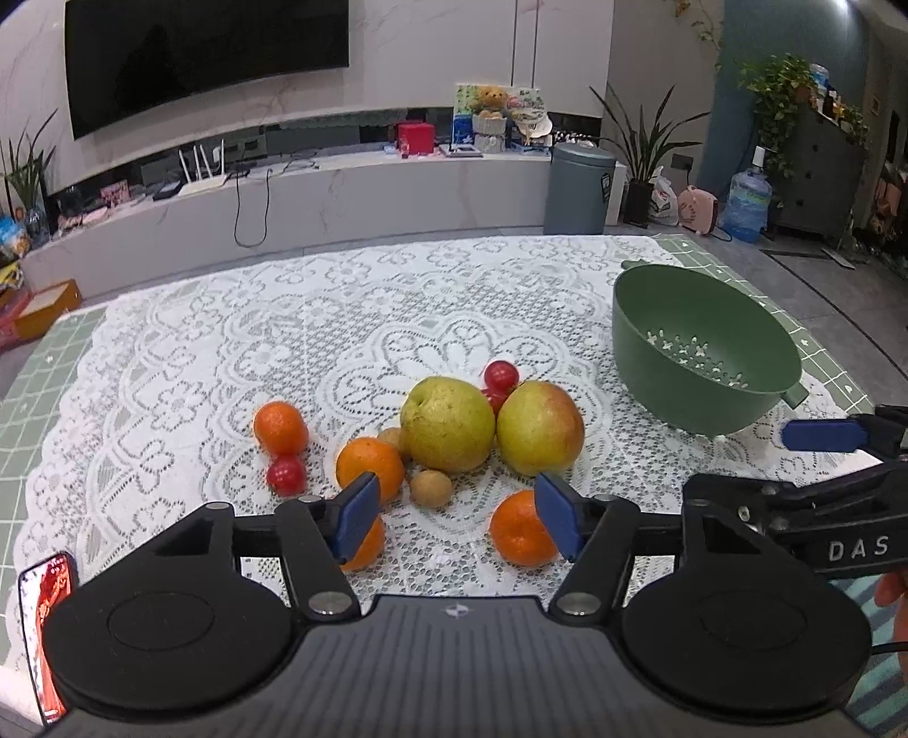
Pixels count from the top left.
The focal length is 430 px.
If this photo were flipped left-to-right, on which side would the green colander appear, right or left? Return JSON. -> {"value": "left"}
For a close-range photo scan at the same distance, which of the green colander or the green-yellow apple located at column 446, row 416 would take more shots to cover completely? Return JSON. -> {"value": "the green colander"}
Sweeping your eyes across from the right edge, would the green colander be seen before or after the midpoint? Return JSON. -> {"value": "before"}
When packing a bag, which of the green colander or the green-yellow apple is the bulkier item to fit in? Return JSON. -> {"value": "the green colander"}
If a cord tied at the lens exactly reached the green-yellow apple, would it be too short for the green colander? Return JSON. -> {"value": "yes"}
